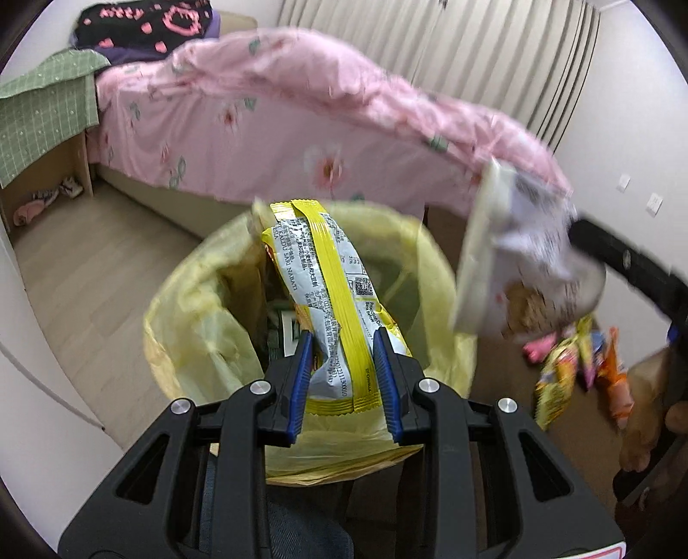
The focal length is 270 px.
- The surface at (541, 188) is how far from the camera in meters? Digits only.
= 0.109
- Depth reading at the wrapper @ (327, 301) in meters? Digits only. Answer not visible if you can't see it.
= 0.126
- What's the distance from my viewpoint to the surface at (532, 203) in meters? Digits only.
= 0.109
